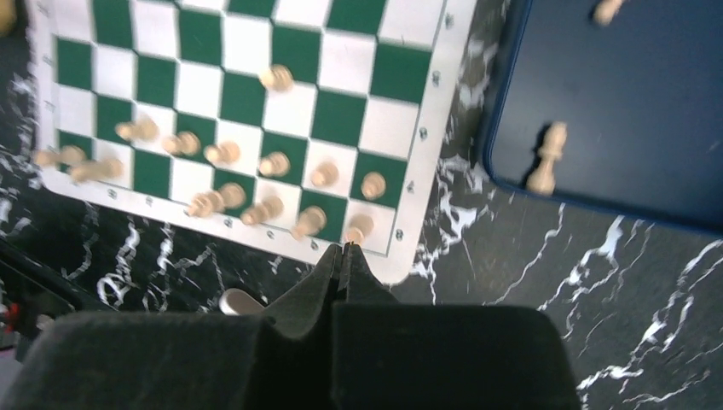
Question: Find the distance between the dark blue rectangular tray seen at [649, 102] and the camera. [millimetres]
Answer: 223mm

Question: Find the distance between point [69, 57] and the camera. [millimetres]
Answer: 293mm

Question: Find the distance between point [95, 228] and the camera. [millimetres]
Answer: 330mm

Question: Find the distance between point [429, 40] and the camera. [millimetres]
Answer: 239mm

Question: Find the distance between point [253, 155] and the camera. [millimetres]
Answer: 282mm

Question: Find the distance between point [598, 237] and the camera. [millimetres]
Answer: 248mm

